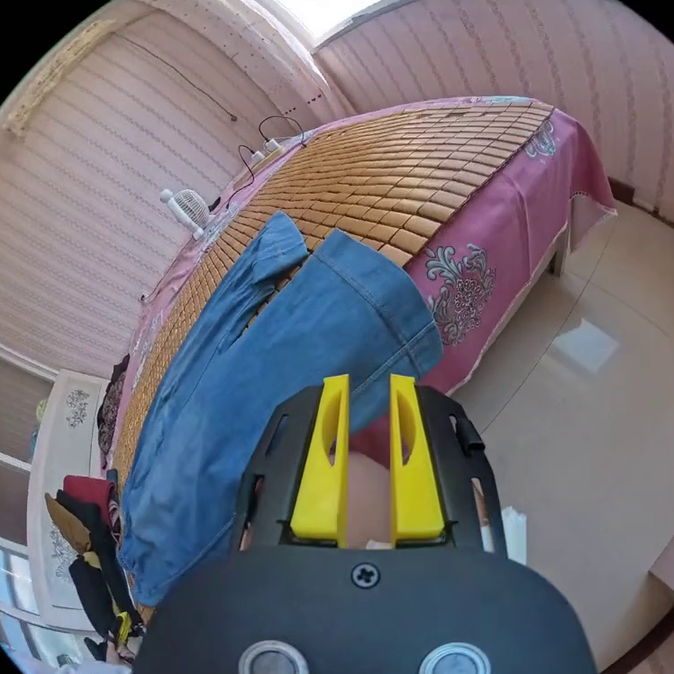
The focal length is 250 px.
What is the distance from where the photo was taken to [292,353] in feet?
0.952

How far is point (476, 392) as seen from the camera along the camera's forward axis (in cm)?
62.9

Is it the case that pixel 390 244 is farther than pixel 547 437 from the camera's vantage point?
No

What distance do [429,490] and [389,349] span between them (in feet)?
0.679

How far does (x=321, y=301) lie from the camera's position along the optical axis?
11.64 inches

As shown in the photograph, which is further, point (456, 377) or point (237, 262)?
point (237, 262)

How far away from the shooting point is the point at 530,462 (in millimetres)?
456

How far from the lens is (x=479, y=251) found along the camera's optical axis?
0.267 metres

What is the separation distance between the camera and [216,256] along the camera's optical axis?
0.767 meters

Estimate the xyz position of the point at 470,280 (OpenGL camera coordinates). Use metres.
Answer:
(0.164, 0.075, -0.286)

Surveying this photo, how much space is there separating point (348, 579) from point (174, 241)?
2295 mm

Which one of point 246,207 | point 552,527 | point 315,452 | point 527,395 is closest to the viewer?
point 315,452

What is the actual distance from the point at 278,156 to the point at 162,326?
0.888 m

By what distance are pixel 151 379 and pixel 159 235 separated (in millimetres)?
1506

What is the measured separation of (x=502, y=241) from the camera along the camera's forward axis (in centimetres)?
27.8

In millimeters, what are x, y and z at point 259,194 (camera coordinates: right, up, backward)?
(-284, 512, -826)

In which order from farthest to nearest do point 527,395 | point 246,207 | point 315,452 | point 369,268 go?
point 246,207 > point 527,395 > point 369,268 > point 315,452

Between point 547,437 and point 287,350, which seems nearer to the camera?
point 287,350

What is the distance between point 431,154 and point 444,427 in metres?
0.421

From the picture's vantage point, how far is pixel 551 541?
1.057 ft

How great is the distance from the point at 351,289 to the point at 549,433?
615 mm

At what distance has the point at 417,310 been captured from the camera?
25.9 centimetres

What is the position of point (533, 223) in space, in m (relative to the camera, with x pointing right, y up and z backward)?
(0.289, 0.187, -0.295)
